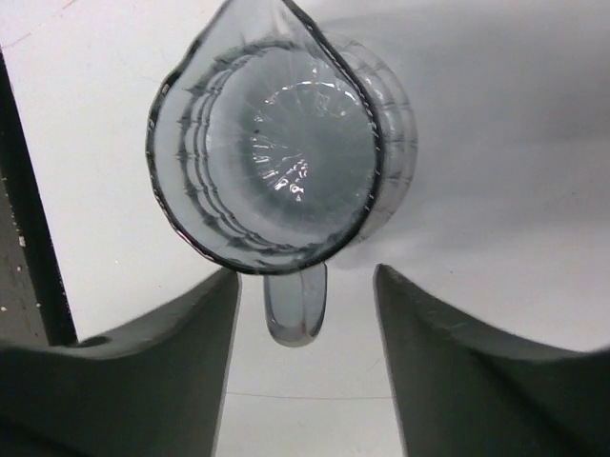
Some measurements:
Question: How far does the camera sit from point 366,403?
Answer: 234 mm

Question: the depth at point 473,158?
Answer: 188 mm

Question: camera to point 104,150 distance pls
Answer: 224 mm

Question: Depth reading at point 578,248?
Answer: 190 mm

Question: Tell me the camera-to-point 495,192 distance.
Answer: 190 mm

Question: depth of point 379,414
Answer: 234 mm

